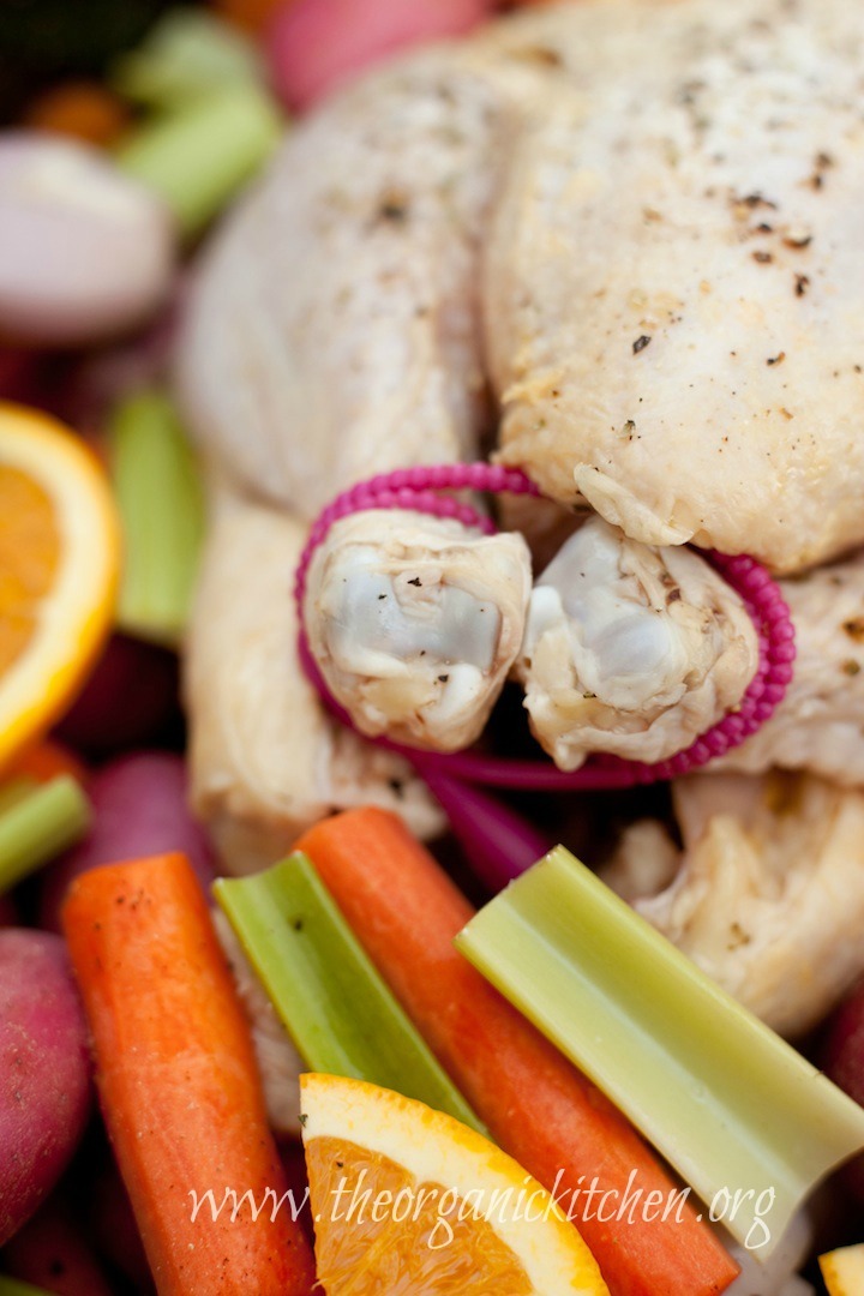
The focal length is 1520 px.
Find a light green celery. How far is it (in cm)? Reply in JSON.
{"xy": [330, 987], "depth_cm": 22.5}
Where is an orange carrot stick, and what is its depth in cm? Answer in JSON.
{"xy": [81, 113], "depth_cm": 35.7}
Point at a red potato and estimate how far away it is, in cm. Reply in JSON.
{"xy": [131, 825], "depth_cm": 27.3}
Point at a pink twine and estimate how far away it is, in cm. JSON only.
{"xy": [598, 766], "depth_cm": 23.1}
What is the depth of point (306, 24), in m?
0.349
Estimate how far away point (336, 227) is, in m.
0.269
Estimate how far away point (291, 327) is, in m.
0.269
